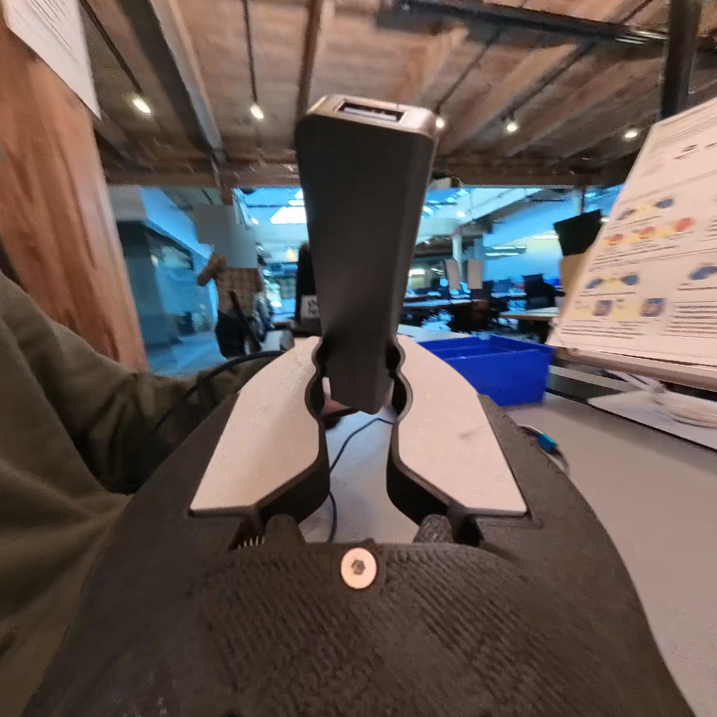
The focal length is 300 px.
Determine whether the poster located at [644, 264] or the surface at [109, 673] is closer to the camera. surface at [109, 673]
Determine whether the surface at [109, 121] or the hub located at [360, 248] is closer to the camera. hub located at [360, 248]
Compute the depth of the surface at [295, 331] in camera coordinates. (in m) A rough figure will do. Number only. 0.30
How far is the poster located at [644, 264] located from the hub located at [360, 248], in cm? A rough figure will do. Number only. 56
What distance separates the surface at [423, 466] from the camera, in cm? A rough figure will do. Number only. 7
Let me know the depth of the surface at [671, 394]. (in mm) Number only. 516
